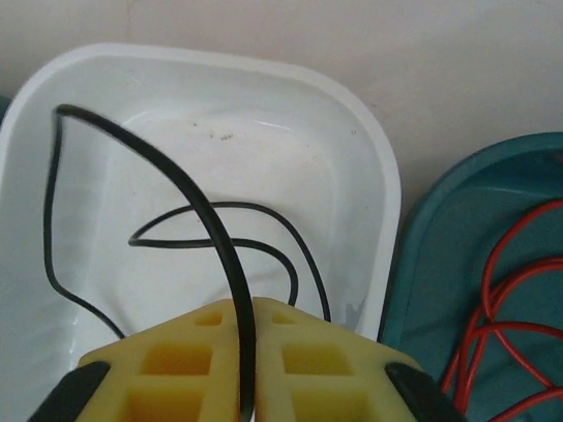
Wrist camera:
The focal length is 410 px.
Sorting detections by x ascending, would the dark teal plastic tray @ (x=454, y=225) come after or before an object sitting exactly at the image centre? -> after
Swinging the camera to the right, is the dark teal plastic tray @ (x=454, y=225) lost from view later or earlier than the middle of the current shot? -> later
